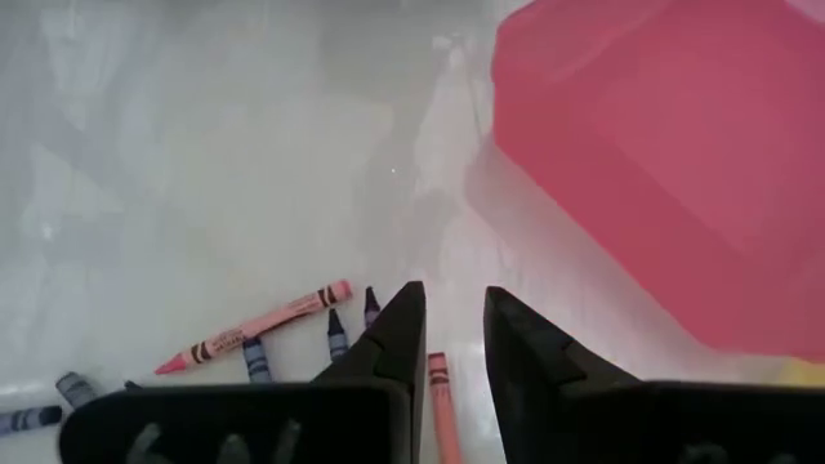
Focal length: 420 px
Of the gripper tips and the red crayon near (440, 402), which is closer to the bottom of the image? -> the red crayon near (440, 402)
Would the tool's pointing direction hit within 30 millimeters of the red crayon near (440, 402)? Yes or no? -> no
